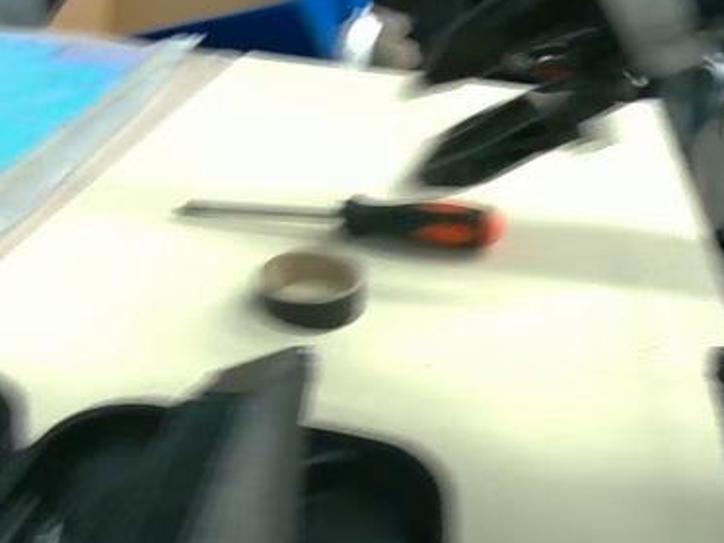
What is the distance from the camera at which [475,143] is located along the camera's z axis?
33.8 cm

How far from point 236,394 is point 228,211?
0.379 meters

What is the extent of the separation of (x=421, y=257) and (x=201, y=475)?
0.359 meters

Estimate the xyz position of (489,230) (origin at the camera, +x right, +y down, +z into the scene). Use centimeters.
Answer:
(7.2, -2.3, 43.3)

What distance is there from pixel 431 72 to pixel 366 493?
177 millimetres

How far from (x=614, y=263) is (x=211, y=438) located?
0.390 meters

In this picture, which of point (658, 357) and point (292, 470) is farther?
point (658, 357)

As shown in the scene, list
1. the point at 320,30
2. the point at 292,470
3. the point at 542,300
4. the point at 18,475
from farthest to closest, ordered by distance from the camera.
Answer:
1. the point at 320,30
2. the point at 542,300
3. the point at 18,475
4. the point at 292,470

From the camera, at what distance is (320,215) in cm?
45.0

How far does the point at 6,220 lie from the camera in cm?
42.8

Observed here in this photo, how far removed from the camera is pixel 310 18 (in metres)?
0.867

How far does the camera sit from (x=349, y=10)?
0.985 m

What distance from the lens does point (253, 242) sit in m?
0.428

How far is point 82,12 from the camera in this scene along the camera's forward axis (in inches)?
36.20

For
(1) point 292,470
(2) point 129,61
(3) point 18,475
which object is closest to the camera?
(1) point 292,470

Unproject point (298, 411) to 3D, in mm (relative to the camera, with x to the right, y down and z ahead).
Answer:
(-8, 19, 102)

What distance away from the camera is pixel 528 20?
29.2 centimetres

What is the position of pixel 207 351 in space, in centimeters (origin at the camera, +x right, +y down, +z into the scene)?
(-6.7, 3.5, 34.3)

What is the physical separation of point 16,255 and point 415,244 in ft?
0.674

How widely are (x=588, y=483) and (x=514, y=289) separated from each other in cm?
14.1

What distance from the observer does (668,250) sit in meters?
0.449

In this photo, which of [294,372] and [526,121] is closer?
[294,372]
